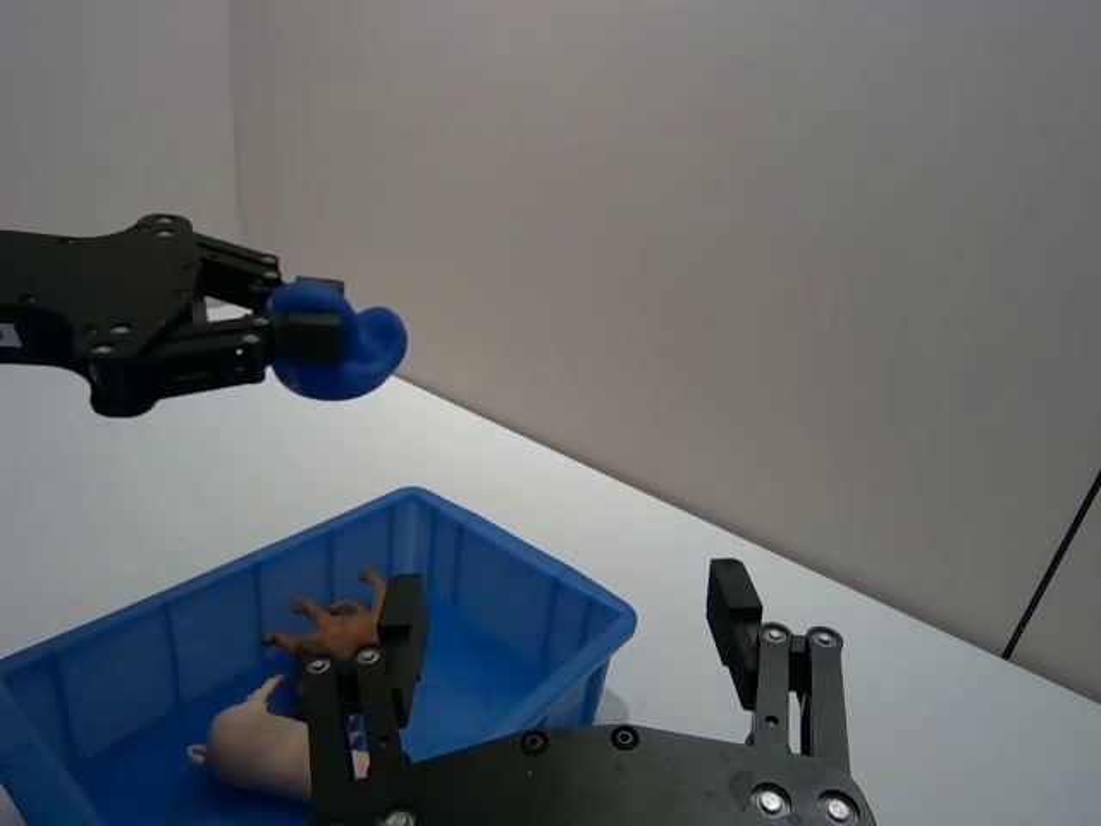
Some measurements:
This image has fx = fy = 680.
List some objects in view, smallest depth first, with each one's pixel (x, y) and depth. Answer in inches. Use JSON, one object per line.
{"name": "pink toy pig", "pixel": [248, 745], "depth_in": 11.9}
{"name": "blue plastic bin", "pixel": [98, 720], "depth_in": 12.1}
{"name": "brown toy animal", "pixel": [339, 632], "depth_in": 14.5}

